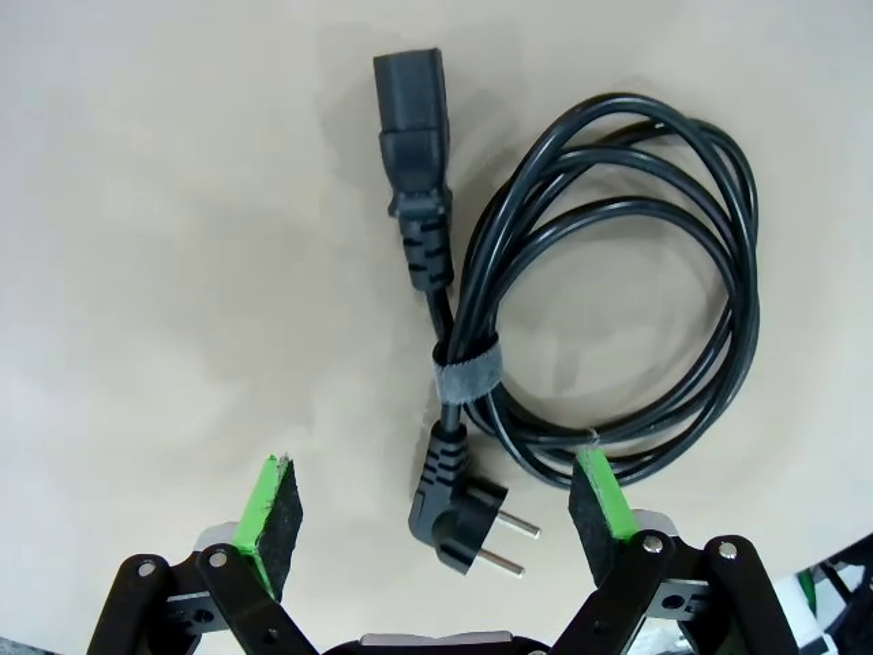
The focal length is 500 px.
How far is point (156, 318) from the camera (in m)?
0.141
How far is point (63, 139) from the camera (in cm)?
11.1
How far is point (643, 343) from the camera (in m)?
0.170
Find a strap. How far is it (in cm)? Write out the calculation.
Position in the image: (467, 373)
Edge pixels: (438, 390), (501, 362)
Span in the image = sqrt((501 - 438)^2 + (390 - 362)^2) = 69 px
Physical span ≈ 2.0 cm
Depth = focal length * physical span / span in the image = 500 * 2.0 / 69 = 14.5 cm
